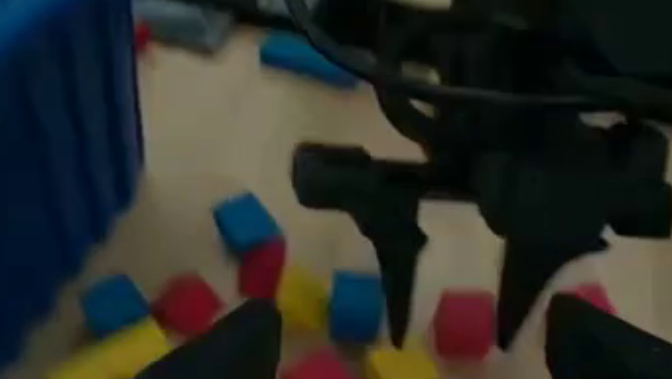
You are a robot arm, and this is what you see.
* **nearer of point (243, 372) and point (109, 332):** point (243, 372)
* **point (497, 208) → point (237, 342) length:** 18.5 centimeters
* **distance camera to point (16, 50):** 25.1 centimeters
